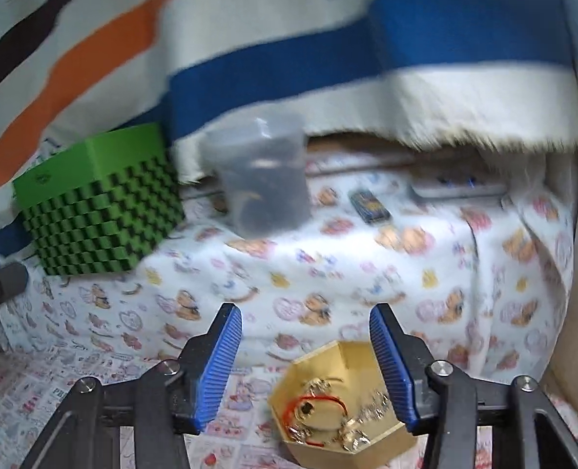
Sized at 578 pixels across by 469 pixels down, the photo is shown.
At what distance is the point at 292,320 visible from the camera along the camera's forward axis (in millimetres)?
278

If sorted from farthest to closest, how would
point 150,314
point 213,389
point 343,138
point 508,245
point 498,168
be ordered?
point 343,138
point 150,314
point 498,168
point 508,245
point 213,389

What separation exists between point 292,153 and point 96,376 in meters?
0.369

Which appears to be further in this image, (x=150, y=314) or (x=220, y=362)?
(x=150, y=314)

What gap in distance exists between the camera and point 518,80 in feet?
0.431

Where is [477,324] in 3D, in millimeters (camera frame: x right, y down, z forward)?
(172, 84, 227)

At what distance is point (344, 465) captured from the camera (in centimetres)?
15.8

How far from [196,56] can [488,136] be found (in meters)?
0.248

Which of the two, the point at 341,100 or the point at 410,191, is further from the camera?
the point at 410,191

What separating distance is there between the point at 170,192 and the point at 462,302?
34.2cm

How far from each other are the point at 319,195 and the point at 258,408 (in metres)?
0.235

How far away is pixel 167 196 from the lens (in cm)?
33.8

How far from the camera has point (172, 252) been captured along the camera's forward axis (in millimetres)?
280

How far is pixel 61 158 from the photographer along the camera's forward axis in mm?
221

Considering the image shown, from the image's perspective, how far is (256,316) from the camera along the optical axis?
0.283m

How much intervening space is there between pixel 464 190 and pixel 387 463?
243 mm

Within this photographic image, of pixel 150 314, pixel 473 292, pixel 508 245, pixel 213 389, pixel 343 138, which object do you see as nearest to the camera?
pixel 213 389

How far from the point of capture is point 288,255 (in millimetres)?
247

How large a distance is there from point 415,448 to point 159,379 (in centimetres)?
21.3

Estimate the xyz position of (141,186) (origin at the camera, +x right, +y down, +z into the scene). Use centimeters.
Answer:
(-15.6, -5.0, 28.7)

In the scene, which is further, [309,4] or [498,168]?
[498,168]

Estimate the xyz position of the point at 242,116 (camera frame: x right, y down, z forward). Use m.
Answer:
(-0.048, -0.120, 0.287)

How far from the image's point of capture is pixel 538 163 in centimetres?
20.0
